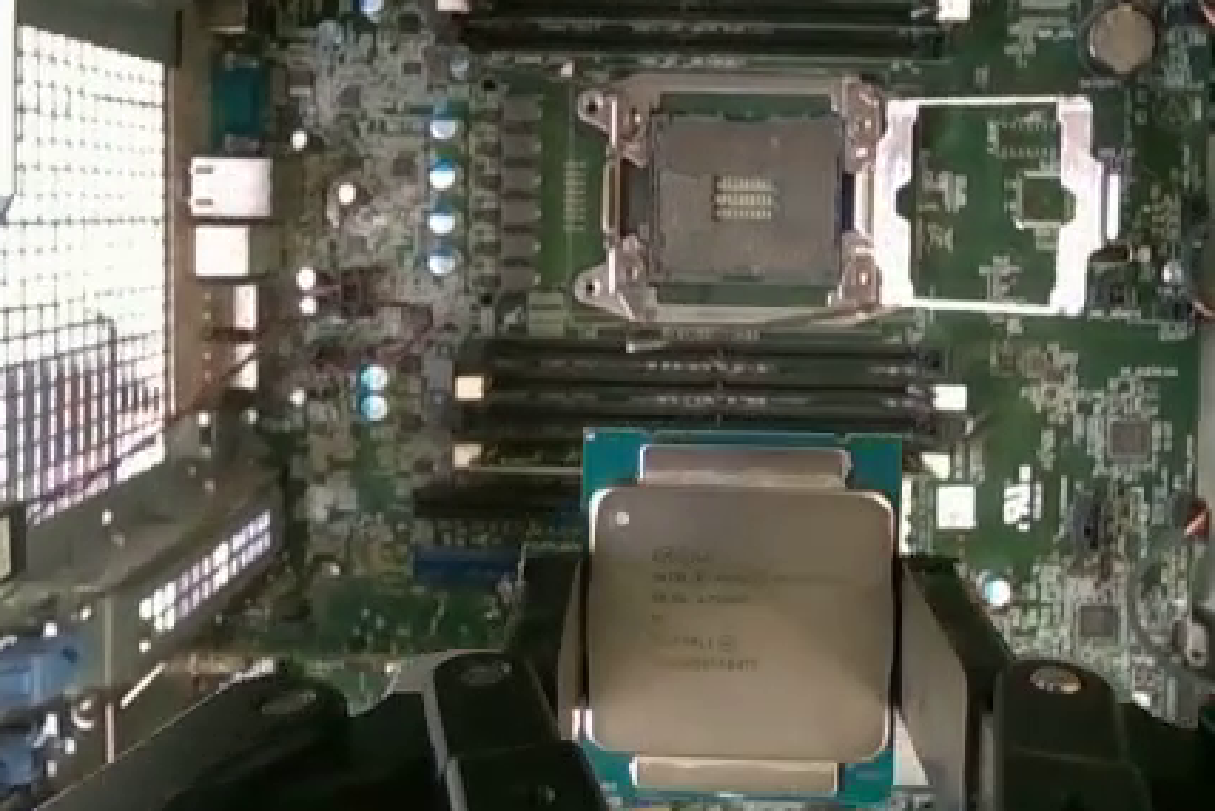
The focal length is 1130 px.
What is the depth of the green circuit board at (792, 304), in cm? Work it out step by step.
Real size ~ 28.4 cm
Endpoints: (275, 295), (1194, 311)
Apparent size = sqrt((1194 - 275)**2 + (311 - 295)**2) = 919 px
Depth = focal length * real size / apparent size = 1130 * 28.4 / 919 = 34.9 cm
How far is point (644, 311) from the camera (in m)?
0.349
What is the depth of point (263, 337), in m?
0.344
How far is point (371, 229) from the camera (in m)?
0.350
